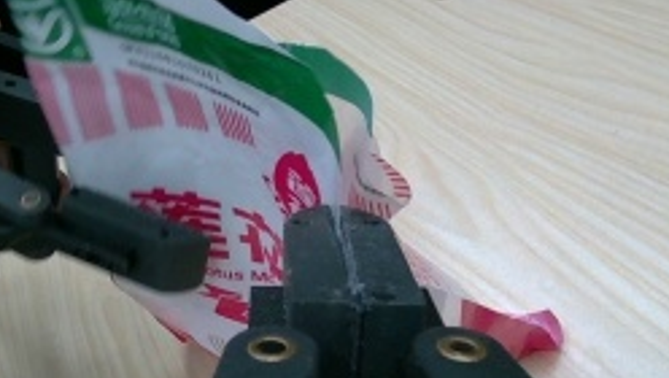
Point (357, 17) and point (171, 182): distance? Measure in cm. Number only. 33.6
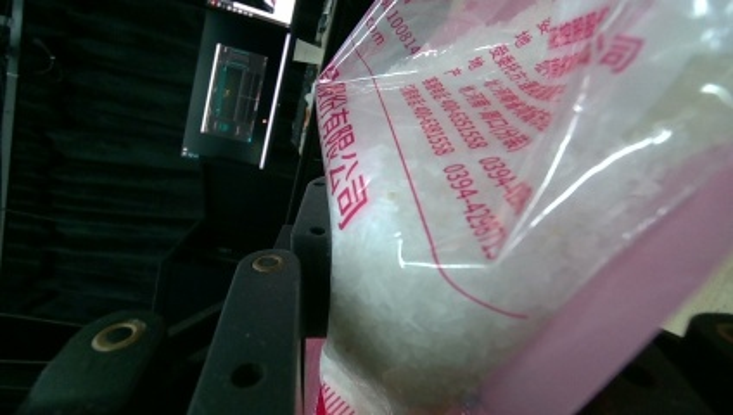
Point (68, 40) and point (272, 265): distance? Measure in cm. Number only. 207.4
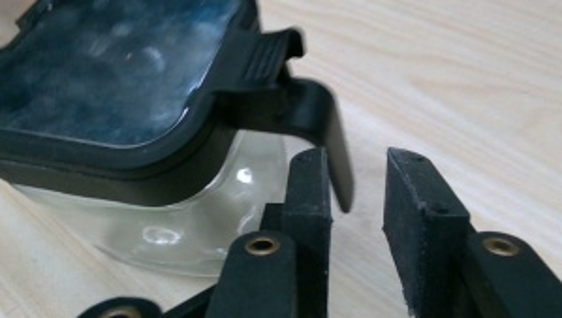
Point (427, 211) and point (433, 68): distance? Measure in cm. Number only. 16.5
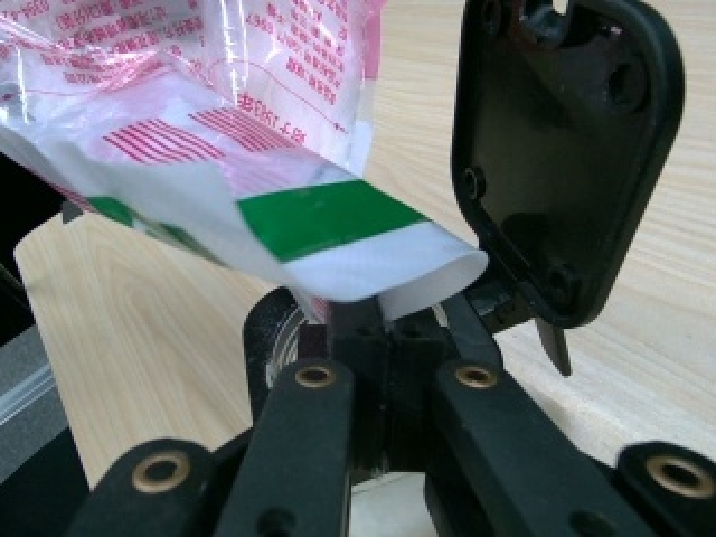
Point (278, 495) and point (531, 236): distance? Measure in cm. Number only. 10.1
